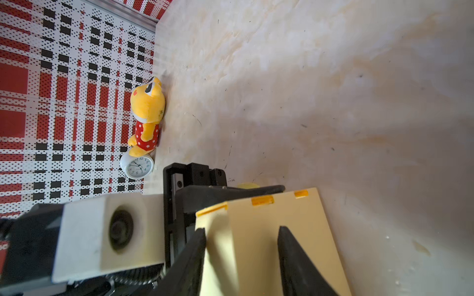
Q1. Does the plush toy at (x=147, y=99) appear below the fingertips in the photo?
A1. no

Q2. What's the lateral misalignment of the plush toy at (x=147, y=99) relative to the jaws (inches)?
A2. 9.1 in left

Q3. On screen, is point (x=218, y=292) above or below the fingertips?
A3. below

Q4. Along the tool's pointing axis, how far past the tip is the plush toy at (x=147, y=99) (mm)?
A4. 366 mm

